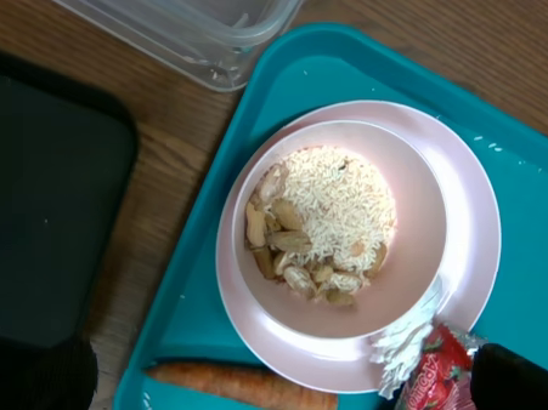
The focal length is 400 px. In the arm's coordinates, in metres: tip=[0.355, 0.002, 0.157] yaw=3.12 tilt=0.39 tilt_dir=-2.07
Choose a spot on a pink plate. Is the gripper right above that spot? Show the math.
Pink plate: pixel (465, 243)
Where the gripper would land: (243, 259)
Error right in the picture ≈ 0.156 m
Error up in the picture ≈ -0.002 m
Picture right, in the arm's axes = (cos(yaw), sin(yaw)) = (cos(3.12), sin(3.12)) = (-1.000, 0.022)
Picture up, in the arm's axes = (-sin(yaw), cos(yaw)) = (-0.022, -1.000)
Move = error right * picture right + error up * picture up = 0.156 * (-1.000, 0.022) + (-0.002) * (-0.022, -1.000) = (-0.156, 0.005) m
Target = tip + move = (0.355, 0.002) + (-0.156, 0.005) = (0.199, 0.007) m
Distance to move = sqrt((-0.156)^2 + 0.005^2) = 0.156 m
Lined up (within 0.02 m)? 0.156 >= 0.02, so no
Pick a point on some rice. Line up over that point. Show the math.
Rice: pixel (333, 206)
Where the gripper would land: (243, 259)
Error right in the picture ≈ 0.056 m
Error up in the picture ≈ 0.025 m
Picture right, in the arm's axes = (cos(yaw), sin(yaw)) = (cos(3.12), sin(3.12)) = (-1.000, 0.022)
Picture up, in the arm's axes = (-sin(yaw), cos(yaw)) = (-0.022, -1.000)
Move = error right * picture right + error up * picture up = 0.056 * (-1.000, 0.022) + 0.025 * (-0.022, -1.000) = (-0.057, -0.024) m
Target = tip + move = (0.355, 0.002) + (-0.057, -0.024) = (0.298, -0.022) m
Distance to move = sqrt((-0.057)^2 + (-0.024)^2) = 0.062 m
Already lined up (within 0.02 m)? 0.062 >= 0.02, so no
